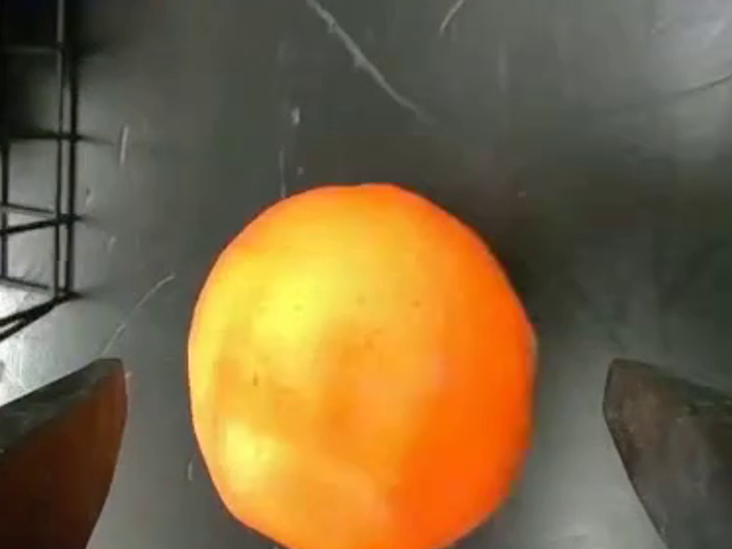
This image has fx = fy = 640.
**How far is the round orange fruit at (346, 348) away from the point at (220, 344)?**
I get 2.4 centimeters.

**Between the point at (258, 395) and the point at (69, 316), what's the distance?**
Close to 12.3 centimeters.

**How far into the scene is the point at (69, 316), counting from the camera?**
I'd say 19.8 centimeters.

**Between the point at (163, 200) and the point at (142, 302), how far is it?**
That's roughly 3.2 centimeters.

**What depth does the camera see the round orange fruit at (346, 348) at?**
10.0 centimeters or so.

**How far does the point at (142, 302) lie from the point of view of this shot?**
18.9 centimeters or so.

